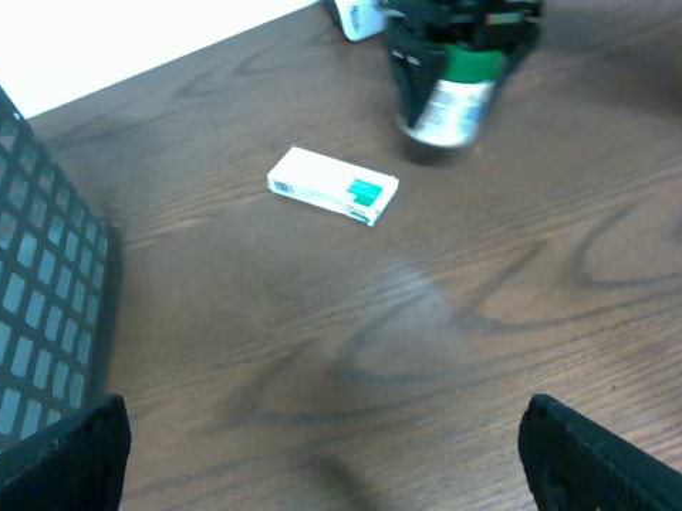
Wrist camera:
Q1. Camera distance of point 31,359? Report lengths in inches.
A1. 12.1

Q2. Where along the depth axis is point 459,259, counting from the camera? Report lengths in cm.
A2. 41.7

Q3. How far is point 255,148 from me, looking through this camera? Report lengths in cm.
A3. 54.1

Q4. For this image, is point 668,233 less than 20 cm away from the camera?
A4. Nope

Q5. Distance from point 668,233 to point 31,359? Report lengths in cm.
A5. 50.7

